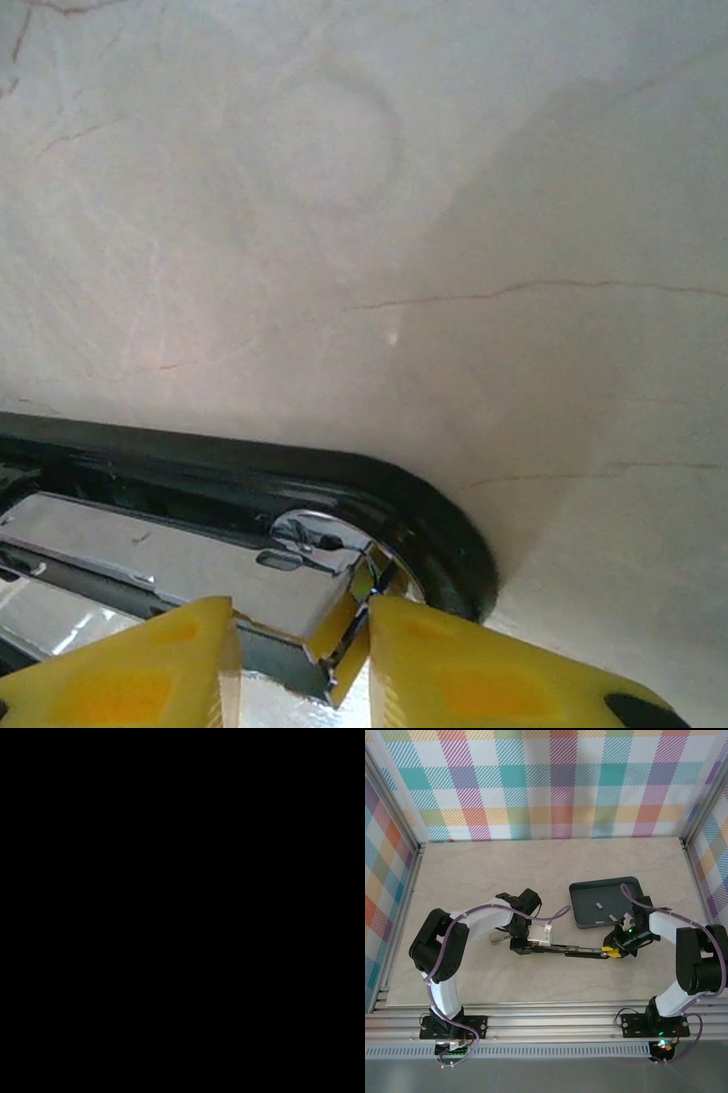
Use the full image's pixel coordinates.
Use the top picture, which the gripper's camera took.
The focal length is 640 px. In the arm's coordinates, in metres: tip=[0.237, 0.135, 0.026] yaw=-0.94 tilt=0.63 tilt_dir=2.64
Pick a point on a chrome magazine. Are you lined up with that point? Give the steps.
Chrome magazine: pixel (172, 559)
Where the gripper would land, going straight down: (302, 629)
Offset right in the picture: about -0.027 m
Offset up in the picture: about -0.005 m, ignoring height (the point only appears above the landing spot because of the viewpoint)
Picture right, in the arm's axes = (cos(yaw), sin(yaw)) = (cos(-0.94), sin(-0.94)) = (0.590, -0.808)
Picture up, in the arm's axes = (-sin(yaw), cos(yaw)) = (0.808, 0.590)
Move = offset right * picture right + offset up * picture up = -0.027 * (0.590, -0.808) + (-0.005) * (0.808, 0.590) = (-0.020, 0.019) m
New position = tip + move = (0.237, 0.135) + (-0.020, 0.019) = (0.217, 0.154) m
Distance to move = sqrt((-0.020)^2 + 0.019^2) = 0.028 m
Lined up (within 0.02 m)? 0.028 >= 0.02, so no
